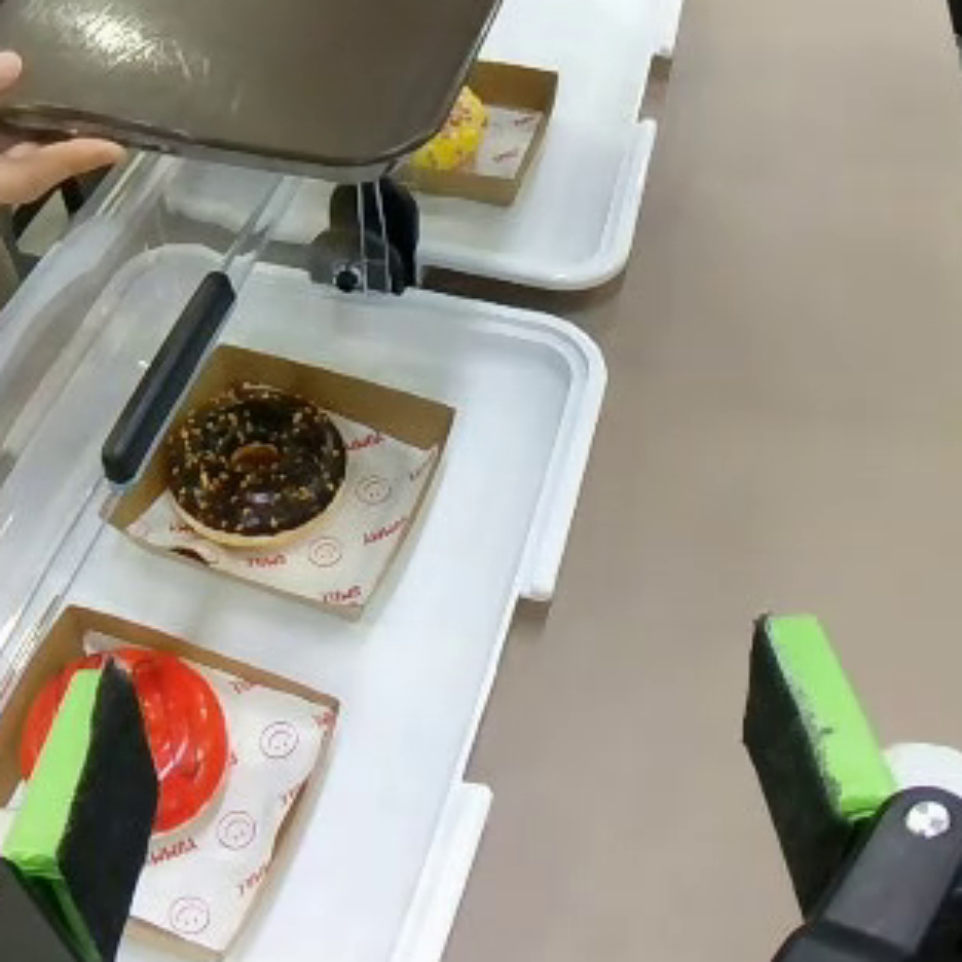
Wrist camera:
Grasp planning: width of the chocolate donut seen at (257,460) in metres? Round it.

0.09

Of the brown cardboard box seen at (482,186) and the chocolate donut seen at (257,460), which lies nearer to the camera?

chocolate donut

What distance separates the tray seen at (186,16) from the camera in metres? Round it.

0.51

